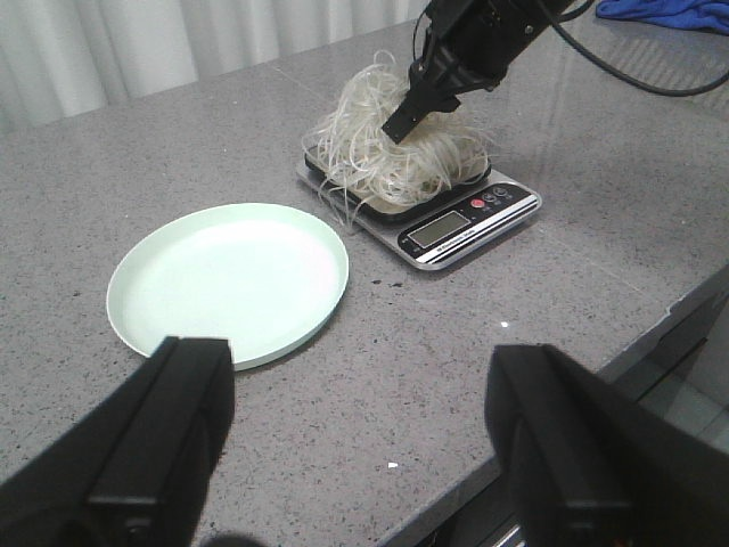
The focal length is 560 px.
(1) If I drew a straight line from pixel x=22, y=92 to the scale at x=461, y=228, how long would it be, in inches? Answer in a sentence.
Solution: The real-world distance between pixel x=22, y=92 and the scale at x=461, y=228 is approximately 22.7 in.
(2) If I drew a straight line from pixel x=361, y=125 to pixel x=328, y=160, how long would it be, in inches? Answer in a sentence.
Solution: The real-world distance between pixel x=361, y=125 and pixel x=328, y=160 is approximately 2.4 in.
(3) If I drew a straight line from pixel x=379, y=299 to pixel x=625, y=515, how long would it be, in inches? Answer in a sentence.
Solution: The real-world distance between pixel x=379, y=299 and pixel x=625, y=515 is approximately 14.2 in.
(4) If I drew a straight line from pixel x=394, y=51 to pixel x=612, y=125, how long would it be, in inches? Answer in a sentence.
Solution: The real-world distance between pixel x=394, y=51 and pixel x=612, y=125 is approximately 13.7 in.
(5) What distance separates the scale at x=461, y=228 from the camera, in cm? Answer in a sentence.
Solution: Measured from the camera, the scale at x=461, y=228 is 46.7 cm away.
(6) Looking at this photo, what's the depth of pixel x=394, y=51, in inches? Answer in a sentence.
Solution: From the lens, pixel x=394, y=51 is about 33.0 in away.
